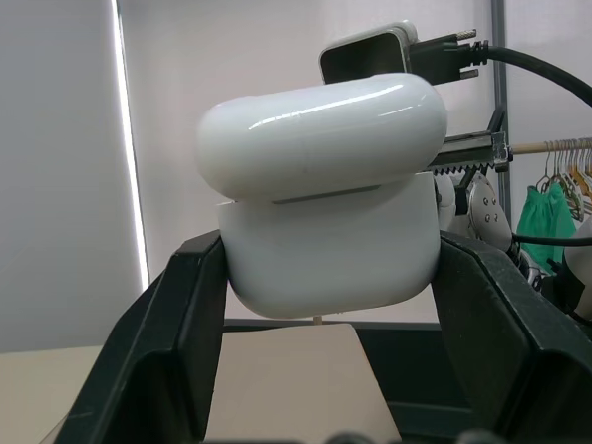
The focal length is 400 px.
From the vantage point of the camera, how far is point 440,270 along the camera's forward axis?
92mm

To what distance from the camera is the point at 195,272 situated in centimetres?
7.6

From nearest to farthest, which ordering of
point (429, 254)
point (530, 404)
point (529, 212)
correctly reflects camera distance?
1. point (530, 404)
2. point (429, 254)
3. point (529, 212)

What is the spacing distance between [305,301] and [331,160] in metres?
0.034

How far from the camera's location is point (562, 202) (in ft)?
2.850

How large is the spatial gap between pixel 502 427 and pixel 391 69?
0.162m

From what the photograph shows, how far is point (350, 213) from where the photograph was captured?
0.289ft

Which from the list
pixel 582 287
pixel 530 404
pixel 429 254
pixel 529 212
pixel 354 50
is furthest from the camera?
pixel 529 212

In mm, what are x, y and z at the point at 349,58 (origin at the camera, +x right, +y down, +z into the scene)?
(27, -82, 195)

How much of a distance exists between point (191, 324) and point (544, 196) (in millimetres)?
1025

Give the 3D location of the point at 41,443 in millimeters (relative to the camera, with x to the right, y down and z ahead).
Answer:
(-282, 247, 425)

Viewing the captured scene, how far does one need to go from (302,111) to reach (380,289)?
43 mm

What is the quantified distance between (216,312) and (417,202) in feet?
0.164

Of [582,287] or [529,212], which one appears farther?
[529,212]

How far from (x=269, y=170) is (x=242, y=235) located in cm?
2.1

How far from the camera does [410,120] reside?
72mm

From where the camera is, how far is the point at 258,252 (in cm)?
9.0

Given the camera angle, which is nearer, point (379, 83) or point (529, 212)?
point (379, 83)

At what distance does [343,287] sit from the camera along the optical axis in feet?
0.292

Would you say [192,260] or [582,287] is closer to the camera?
[192,260]

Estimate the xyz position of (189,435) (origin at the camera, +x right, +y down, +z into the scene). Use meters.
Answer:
(-0.019, 0.039, 0.070)

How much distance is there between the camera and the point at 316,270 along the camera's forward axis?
3.52 inches

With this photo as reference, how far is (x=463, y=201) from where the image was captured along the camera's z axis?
0.856 ft
